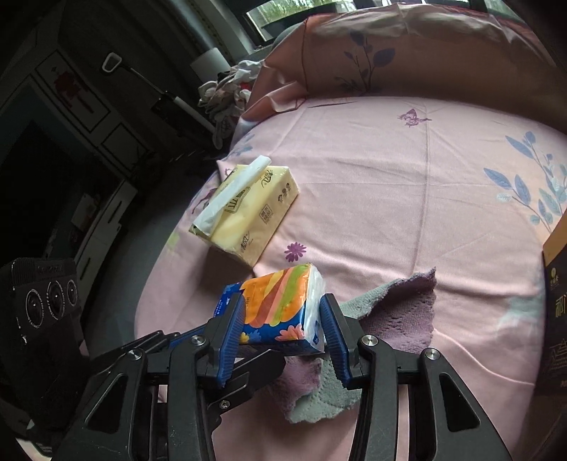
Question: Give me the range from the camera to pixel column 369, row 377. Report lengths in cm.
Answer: ~6.1 cm

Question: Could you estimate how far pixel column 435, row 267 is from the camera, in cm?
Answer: ~14.4 cm

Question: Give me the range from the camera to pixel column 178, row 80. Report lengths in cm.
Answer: ~98.8 cm

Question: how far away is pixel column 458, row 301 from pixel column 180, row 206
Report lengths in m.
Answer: ~1.477 m

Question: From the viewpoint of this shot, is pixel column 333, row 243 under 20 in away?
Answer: yep

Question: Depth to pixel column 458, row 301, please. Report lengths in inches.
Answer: ~5.3 in

